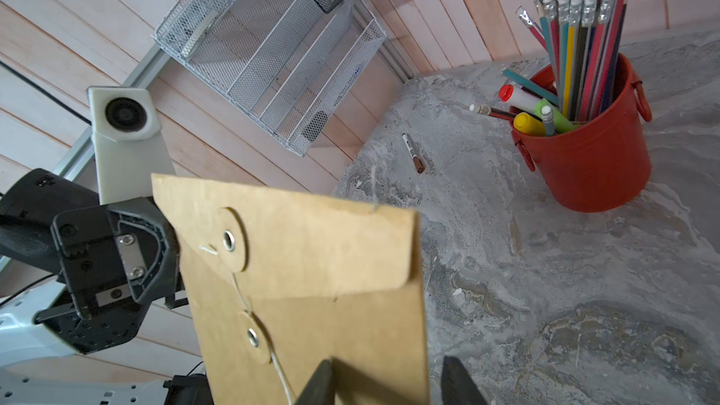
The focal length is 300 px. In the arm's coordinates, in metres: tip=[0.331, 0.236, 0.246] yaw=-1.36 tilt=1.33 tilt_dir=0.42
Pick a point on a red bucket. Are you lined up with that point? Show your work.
Red bucket: pixel (592, 161)
Spot straight below the gripper: (393, 376)
Error right in the picture ≈ 0.098 m
Error up in the picture ≈ 0.181 m
Picture right, in the arm's axes = (cos(yaw), sin(yaw)) = (cos(-1.36), sin(-1.36)) = (0.209, -0.978)
Picture up, in the arm's axes = (-sin(yaw), cos(yaw)) = (0.978, 0.209)
Move = error right × picture right + error up × picture up = 0.098 × (0.209, -0.978) + 0.181 × (0.978, 0.209) = (0.197, -0.058) m
New position = tip + move = (0.331, 0.236) + (0.197, -0.058) = (0.528, 0.178) m
Length of the move = √(0.197² + (-0.058)²) = 0.205 m
Lined up (within 0.02 m)? 0.205 ≥ 0.02, so no
